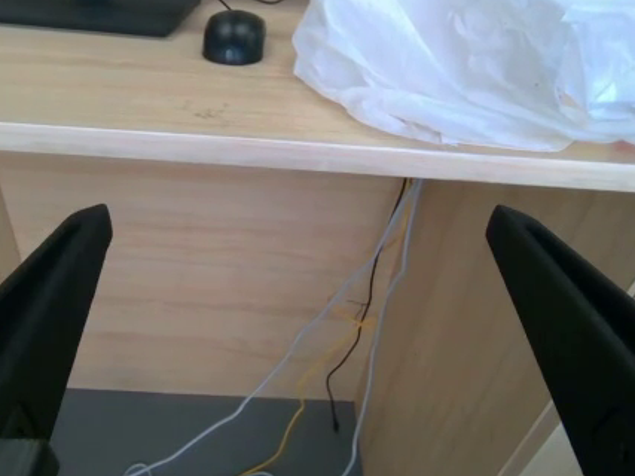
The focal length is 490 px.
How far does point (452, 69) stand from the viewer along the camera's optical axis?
0.290 m

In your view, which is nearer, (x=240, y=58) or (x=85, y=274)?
(x=85, y=274)

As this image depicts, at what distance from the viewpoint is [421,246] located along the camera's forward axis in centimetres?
78.1

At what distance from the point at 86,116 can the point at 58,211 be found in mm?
590

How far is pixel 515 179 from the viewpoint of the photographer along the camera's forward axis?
32.7cm

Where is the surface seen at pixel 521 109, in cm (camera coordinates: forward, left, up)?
(27.5, -11.0, 7.0)

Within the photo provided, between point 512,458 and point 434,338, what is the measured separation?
0.709 feet

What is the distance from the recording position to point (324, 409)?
1110 mm

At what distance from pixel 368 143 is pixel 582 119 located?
0.379ft

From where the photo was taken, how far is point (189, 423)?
104.3cm

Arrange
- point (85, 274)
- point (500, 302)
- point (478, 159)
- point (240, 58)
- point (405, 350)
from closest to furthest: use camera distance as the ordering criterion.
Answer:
point (85, 274), point (478, 159), point (240, 58), point (500, 302), point (405, 350)

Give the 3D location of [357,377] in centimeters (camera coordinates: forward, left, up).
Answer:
(109.5, -8.6, -31.4)

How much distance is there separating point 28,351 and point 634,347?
0.109m

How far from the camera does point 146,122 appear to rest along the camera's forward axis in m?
0.298

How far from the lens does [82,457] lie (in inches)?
37.96

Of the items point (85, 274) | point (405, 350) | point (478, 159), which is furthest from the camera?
point (405, 350)

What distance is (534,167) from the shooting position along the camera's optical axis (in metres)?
0.317

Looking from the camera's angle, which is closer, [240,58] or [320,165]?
[320,165]

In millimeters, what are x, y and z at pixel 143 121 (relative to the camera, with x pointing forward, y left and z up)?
(300, 113, 75)

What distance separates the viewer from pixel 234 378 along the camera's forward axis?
109.3 centimetres

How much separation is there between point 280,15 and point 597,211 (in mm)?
364

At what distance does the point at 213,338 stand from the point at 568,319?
3.176ft

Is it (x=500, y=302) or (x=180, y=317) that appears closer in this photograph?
(x=500, y=302)
